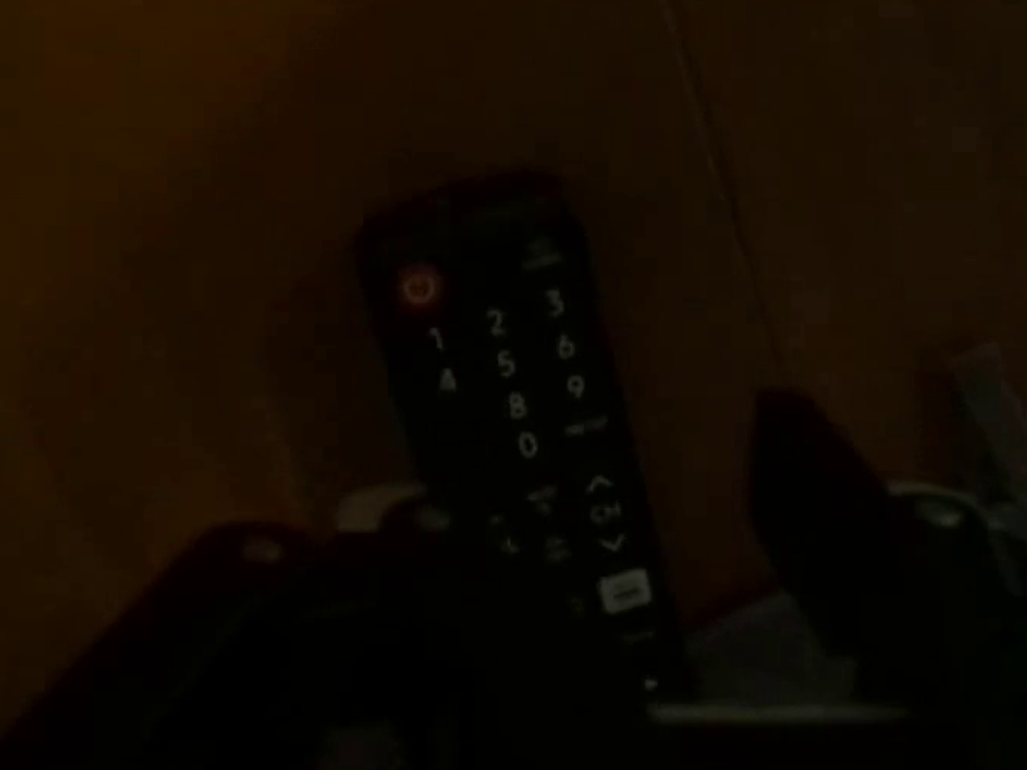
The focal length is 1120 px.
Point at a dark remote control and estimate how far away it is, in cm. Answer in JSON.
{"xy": [469, 255], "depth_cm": 20.5}
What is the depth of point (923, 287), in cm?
25.0
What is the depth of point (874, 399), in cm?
25.6
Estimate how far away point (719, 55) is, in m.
0.233
